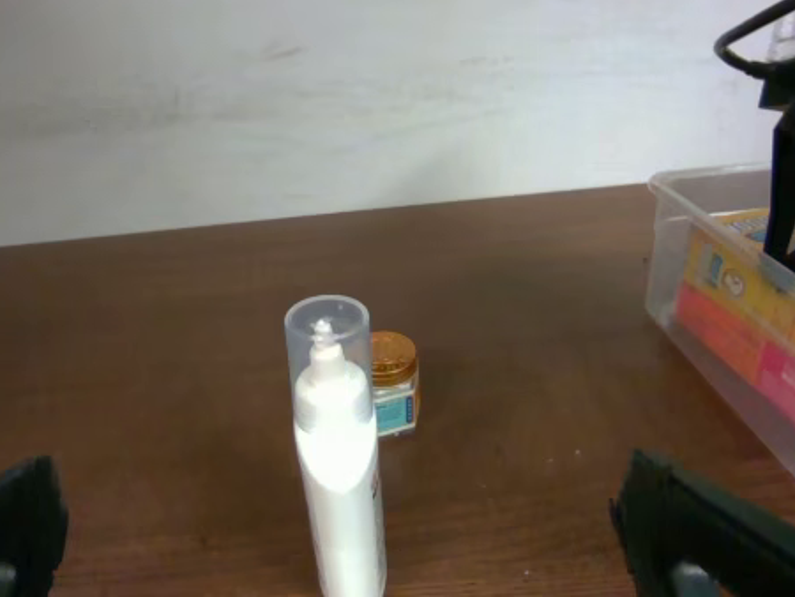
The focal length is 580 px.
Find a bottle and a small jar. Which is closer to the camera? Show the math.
Bottle: pixel (327, 320), depth ≈ 19.2 cm
Small jar: pixel (393, 348), depth ≈ 31.7 cm
Compare the depths: 19.2 < 31.7
Answer: bottle
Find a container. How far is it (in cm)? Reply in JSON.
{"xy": [746, 357], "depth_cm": 31.5}
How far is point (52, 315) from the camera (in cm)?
49.3
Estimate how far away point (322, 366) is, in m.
0.19
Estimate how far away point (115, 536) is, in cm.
29.3
